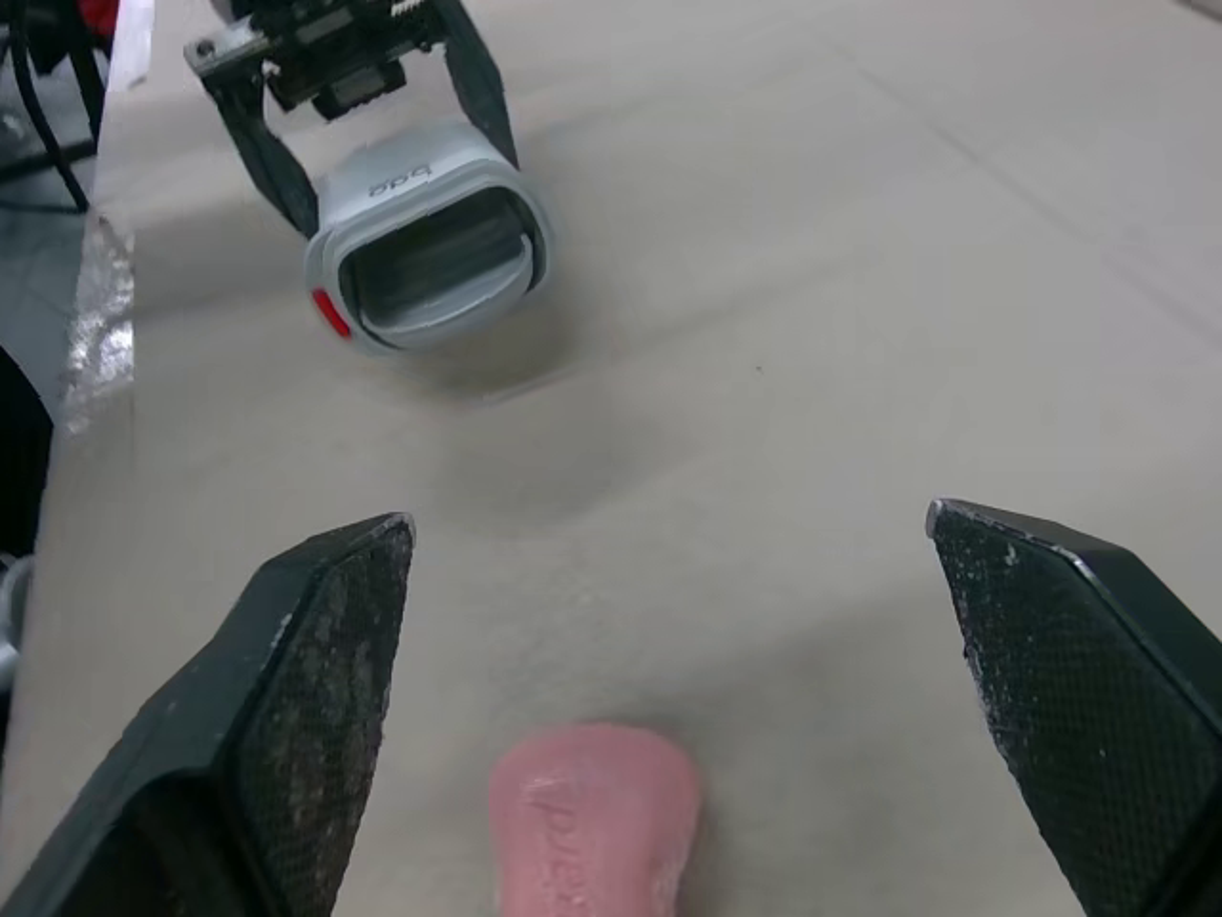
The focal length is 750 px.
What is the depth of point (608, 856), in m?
0.141
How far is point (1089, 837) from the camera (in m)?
0.069
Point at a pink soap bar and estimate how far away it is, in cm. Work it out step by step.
Location: (592, 803)
Opposite edges: (491, 820), (695, 820)
Span in pixels = 695 - 491 = 204 px
Physical span: about 4.2 cm
Depth = focal length * physical span / span in pixels = 750 * 4.2 / 204 = 15.4 cm
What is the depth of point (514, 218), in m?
0.227
